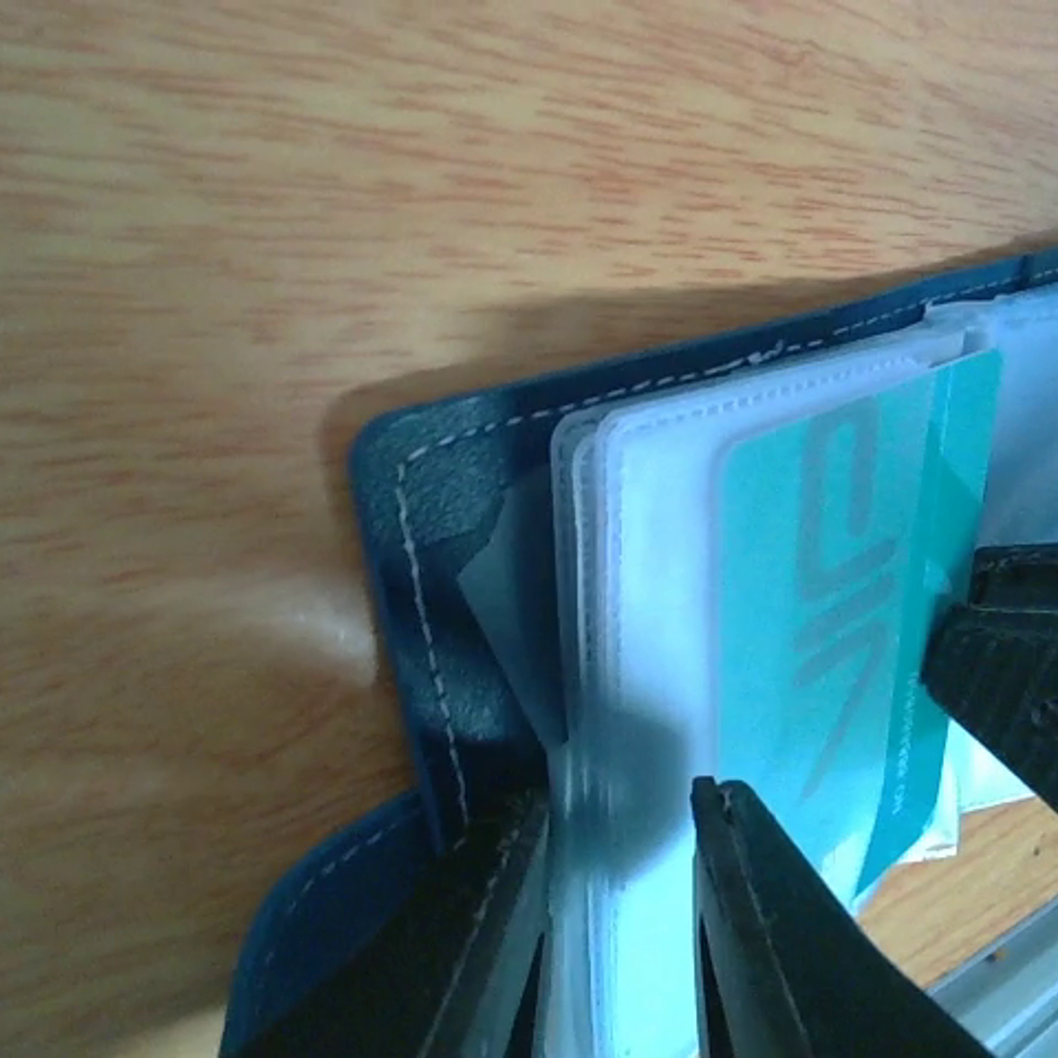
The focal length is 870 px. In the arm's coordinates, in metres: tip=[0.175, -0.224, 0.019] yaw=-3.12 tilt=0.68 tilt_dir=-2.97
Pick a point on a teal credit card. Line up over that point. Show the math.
Teal credit card: at (849, 505)
Spot straight below the gripper: (620, 824)
Error right in the image ≈ 0.033 m
Error up in the image ≈ 0.031 m
Image right, in the arm's axes = (cos(yaw), sin(yaw)) = (cos(-3.12), sin(-3.12)) = (-1.000, -0.022)
Image up, in the arm's axes = (-sin(yaw), cos(yaw)) = (0.022, -1.000)
Move = error right × image right + error up × image up = 0.033 × (-1.000, -0.022) + 0.031 × (0.022, -1.000) = (-0.032, -0.032) m
Goal = tip + move = (0.175, -0.224) + (-0.032, -0.032) = (0.143, -0.256) m
Distance to move = √((-0.032)² + (-0.032)²) = 0.045 m
Lined up to begin with (within 0.02 m)? 0.045 ≥ 0.02, so no
